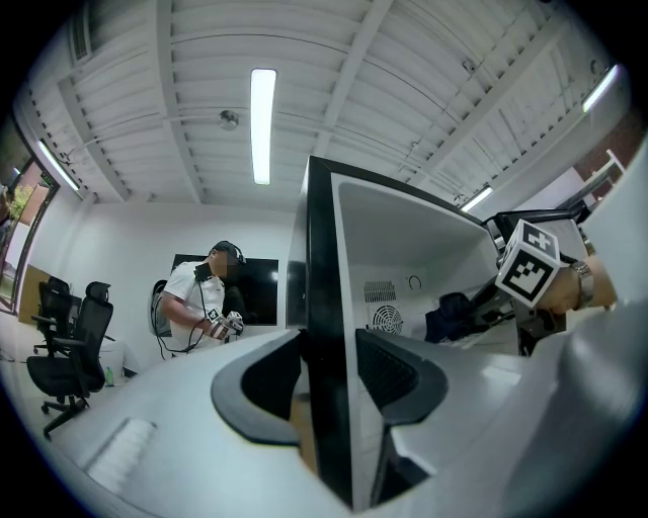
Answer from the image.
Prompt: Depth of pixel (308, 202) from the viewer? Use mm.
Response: ~117 mm

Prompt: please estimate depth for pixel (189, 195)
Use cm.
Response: ~190.9 cm

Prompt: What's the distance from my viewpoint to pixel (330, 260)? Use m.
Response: ~0.102 m

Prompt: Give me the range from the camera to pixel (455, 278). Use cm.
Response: ~31.6 cm

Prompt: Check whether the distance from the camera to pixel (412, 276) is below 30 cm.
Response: no

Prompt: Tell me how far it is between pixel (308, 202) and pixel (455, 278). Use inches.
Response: ~15.8 in

